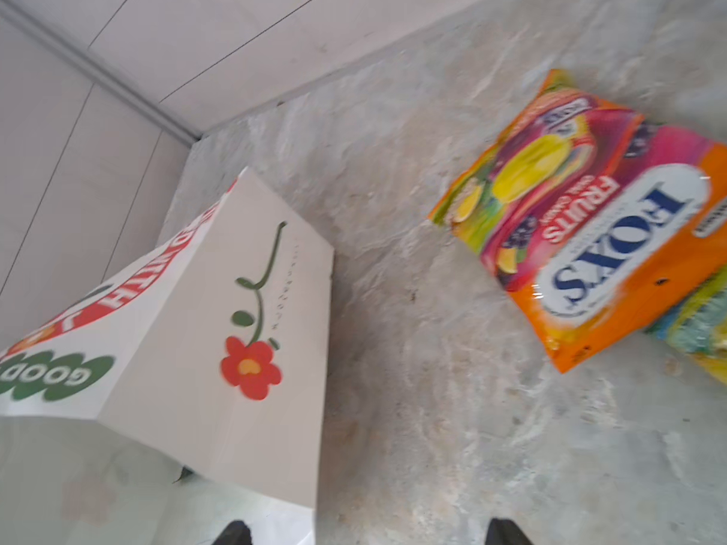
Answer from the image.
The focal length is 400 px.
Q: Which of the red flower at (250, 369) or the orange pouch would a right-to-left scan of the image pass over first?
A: the orange pouch
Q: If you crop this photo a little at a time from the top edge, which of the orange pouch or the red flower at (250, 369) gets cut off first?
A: the orange pouch
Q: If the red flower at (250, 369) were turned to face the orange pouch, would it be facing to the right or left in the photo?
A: right
